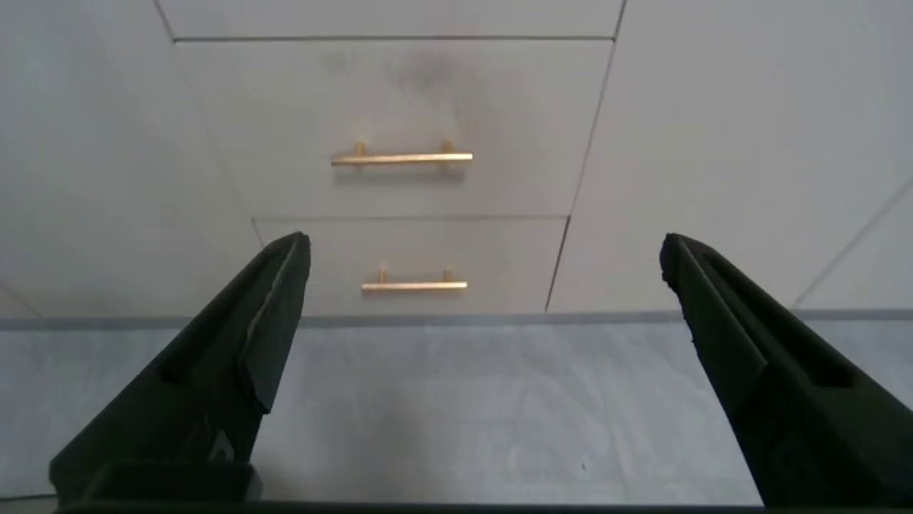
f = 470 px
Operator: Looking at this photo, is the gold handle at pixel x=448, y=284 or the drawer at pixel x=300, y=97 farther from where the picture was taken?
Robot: The gold handle
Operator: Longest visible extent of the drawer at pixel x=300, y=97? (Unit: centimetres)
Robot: 37.2 centimeters
